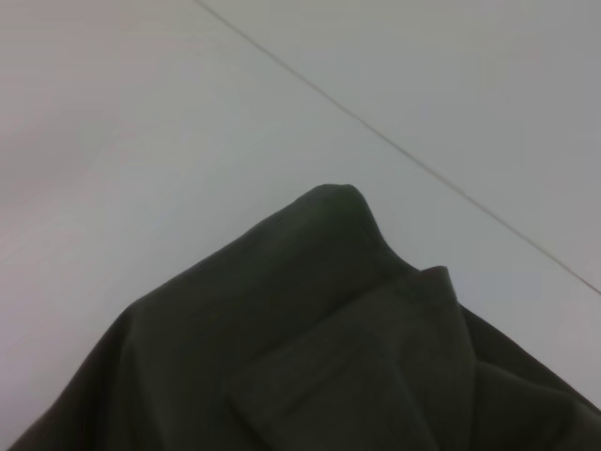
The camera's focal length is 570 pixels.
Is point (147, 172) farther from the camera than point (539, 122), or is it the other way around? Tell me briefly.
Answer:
Looking at point (147, 172) and point (539, 122), the one further back is point (539, 122).
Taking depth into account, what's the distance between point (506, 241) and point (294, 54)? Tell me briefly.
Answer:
The segment joining point (506, 241) and point (294, 54) has a length of 9.2 inches.
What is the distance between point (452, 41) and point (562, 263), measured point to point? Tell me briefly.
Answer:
The vector from point (452, 41) to point (562, 263) has a length of 10.0 inches.
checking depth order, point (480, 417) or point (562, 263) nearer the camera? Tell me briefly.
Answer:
Comparing point (480, 417) and point (562, 263), the smaller distance from the camera belongs to point (480, 417).
